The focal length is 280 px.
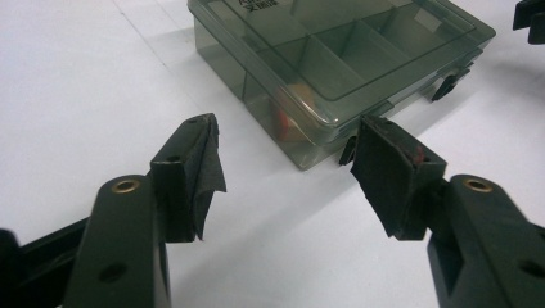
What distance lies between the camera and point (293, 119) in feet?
0.470

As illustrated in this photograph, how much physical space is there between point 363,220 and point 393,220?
76 millimetres

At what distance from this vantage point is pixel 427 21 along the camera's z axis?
9.08 inches

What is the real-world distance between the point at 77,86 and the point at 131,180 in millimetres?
136

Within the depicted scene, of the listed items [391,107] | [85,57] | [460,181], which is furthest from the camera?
[85,57]

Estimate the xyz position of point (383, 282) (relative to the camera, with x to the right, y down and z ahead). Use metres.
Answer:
(0.057, 0.066, 0.143)

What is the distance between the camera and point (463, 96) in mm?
250

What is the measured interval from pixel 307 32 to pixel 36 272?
172 mm

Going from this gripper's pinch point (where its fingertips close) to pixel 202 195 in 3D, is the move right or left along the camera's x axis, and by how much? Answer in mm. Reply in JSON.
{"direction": "left", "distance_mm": 28}

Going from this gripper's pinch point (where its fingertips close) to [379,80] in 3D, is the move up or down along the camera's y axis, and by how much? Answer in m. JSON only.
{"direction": "up", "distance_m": 0.037}

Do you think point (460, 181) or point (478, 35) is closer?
point (460, 181)

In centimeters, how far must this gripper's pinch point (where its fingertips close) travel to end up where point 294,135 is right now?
5.0

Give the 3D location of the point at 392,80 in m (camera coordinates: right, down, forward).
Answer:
(0.069, -0.043, 0.159)

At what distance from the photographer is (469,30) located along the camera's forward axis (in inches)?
8.41

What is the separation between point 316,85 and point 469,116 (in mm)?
172

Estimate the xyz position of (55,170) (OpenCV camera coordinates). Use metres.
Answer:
(-0.110, 0.008, 0.141)

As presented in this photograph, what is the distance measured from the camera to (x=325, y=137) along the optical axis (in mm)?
137

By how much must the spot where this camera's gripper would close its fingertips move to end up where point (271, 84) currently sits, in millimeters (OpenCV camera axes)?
(-5, -32, 39)

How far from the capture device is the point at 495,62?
29.9cm

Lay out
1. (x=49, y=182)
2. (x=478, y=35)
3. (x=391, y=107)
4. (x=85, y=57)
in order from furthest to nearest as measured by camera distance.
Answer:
(x=478, y=35), (x=85, y=57), (x=391, y=107), (x=49, y=182)

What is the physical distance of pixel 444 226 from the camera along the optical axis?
0.242ft

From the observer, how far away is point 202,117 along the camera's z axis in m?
0.104

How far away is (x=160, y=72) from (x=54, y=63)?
6.4 centimetres

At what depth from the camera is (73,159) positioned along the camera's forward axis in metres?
0.146

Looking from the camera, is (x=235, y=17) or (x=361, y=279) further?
(x=235, y=17)

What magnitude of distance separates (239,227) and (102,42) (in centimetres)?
16.4
